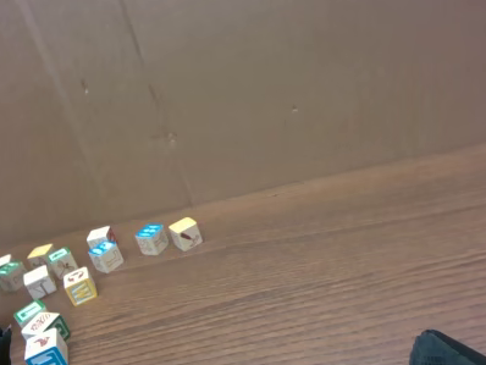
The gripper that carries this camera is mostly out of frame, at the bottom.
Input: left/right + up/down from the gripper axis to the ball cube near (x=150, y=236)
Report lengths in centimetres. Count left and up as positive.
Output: (+9.8, -18.7)
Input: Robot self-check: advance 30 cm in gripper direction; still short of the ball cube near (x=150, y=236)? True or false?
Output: true
